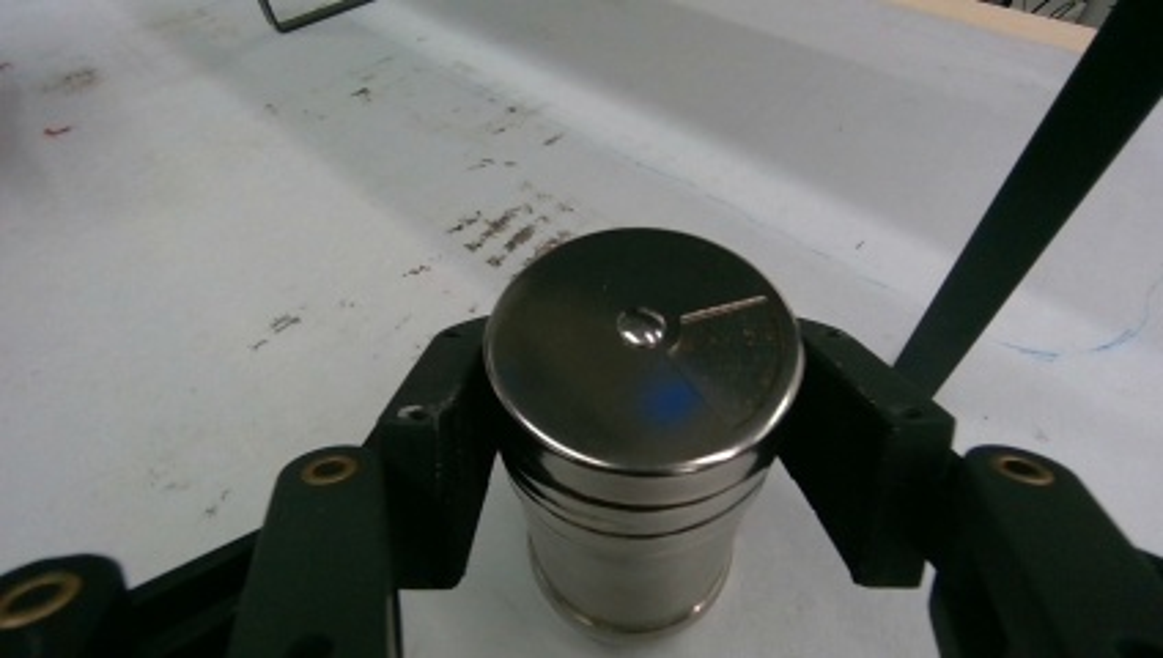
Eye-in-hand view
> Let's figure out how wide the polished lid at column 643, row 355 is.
4.1 cm.
